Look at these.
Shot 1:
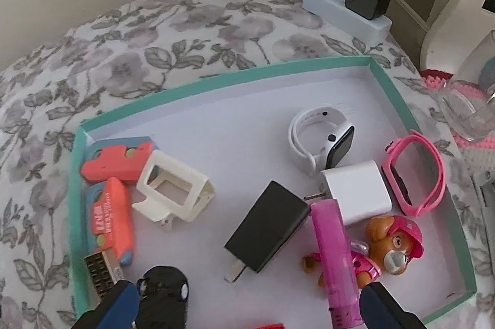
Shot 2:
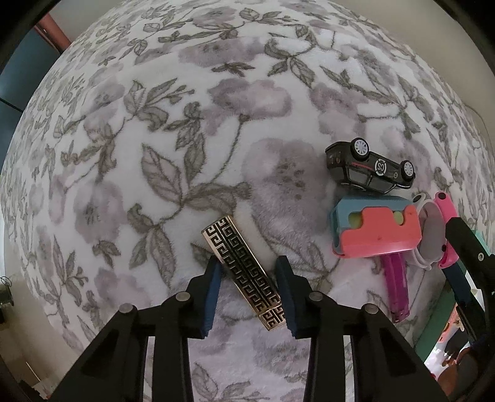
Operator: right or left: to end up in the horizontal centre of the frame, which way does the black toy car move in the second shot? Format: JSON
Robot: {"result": "left"}
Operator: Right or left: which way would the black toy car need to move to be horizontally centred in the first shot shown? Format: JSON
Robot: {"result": "right"}
